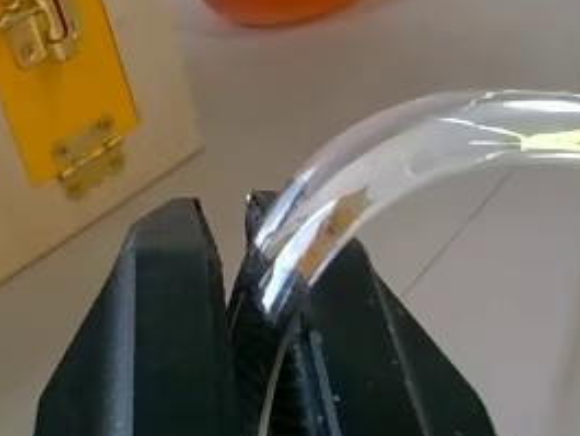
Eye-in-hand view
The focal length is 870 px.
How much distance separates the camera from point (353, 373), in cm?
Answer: The distance from the camera to point (353, 373) is 6.9cm.
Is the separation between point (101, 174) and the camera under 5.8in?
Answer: no
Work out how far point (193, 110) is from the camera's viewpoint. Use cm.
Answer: From the lens, point (193, 110) is about 33.4cm away.
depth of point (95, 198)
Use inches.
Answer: Point (95, 198) sits 12.2in from the camera.
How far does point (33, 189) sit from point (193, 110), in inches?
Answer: The straight-line distance between point (193, 110) and point (33, 189) is 3.0in.
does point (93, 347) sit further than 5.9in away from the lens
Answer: no
